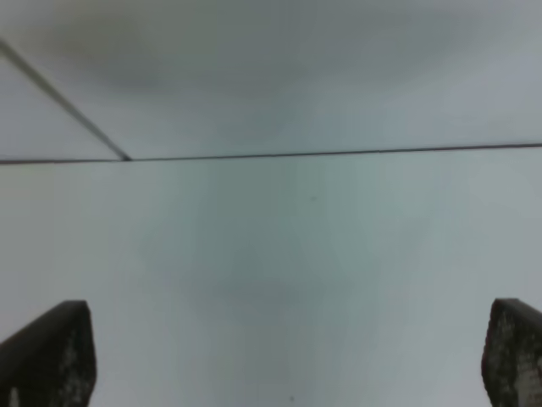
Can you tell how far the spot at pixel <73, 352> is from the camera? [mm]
115mm
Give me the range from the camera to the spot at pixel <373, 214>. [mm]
338mm
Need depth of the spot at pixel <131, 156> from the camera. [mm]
338mm
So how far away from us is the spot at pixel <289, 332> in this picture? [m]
0.327m
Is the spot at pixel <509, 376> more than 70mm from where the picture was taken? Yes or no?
yes
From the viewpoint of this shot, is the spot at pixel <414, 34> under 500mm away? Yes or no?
yes
